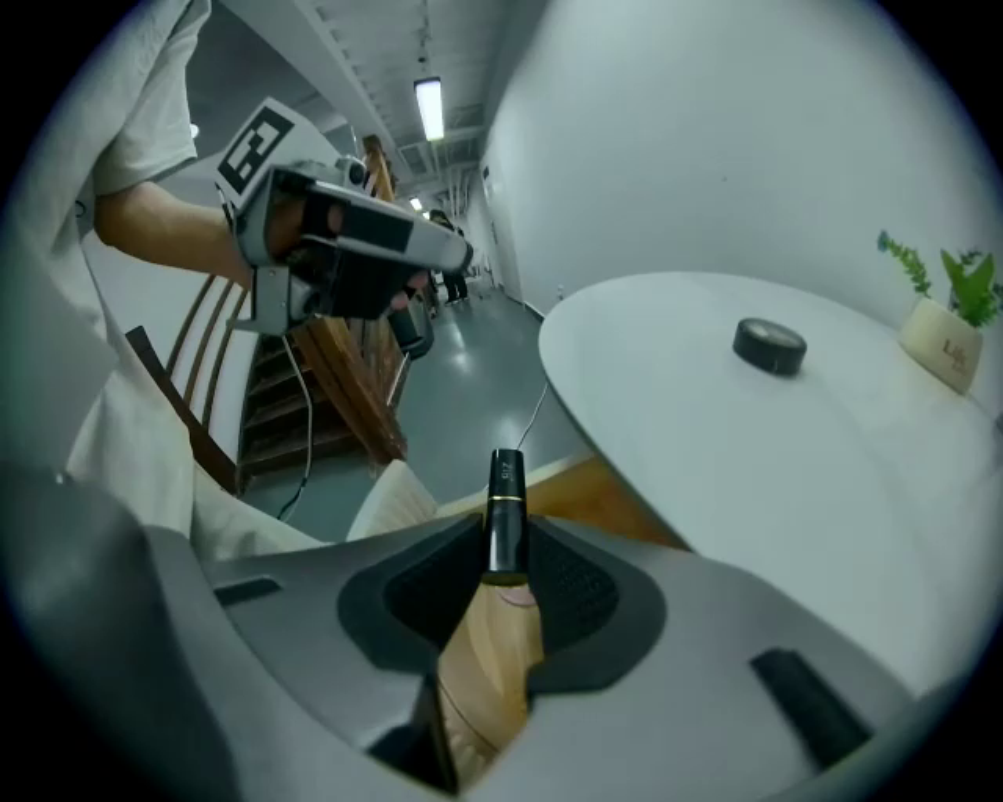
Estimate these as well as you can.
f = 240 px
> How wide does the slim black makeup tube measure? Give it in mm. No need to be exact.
Around 20 millimeters.
